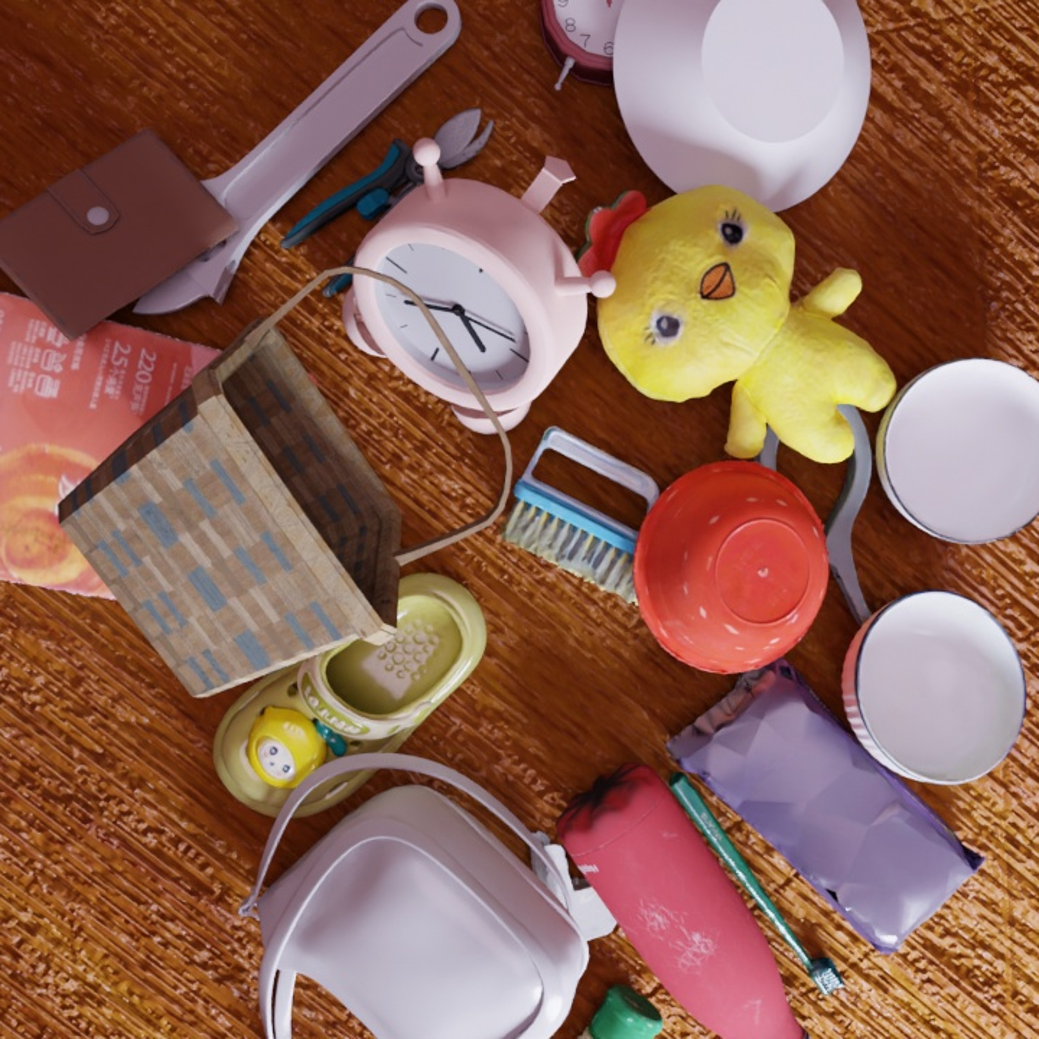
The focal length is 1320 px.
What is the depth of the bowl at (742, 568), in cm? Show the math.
Opposite edges: (730, 461), (730, 674)
True size across the line of sight ~ 12.7 cm
Size in the image = 674 - 461 = 213 px
Depth = focal length * true size / size in the image = 1320 * 12.7 / 213 = 78.7 cm
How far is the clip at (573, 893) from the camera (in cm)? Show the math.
Opposite edges: (533, 833), (604, 937)
True size across the line of sight ~ 8.0 cm
Size in the image = sqrt((604 - 533)**2 + (937 - 833)**2) = 126 px
Depth = focal length * true size / size in the image = 1320 * 8.0 / 126 = 83.8 cm
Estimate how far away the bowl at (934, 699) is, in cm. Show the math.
Opposite edges: (934, 590), (934, 784)
True size across the line of sight ~ 12.1 cm
Size in the image = 784 - 590 = 194 px
Depth = focal length * true size / size in the image = 1320 * 12.1 / 194 = 82.3 cm
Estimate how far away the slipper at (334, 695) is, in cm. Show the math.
Opposite edges: (227, 788), (480, 607)
True size across the line of sight ~ 18.9 cm
Size in the image = sqrt((480 - 227)**2 + (788 - 607)**2) = 311 px
Depth = focal length * true size / size in the image = 1320 * 18.9 / 311 = 80.2 cm
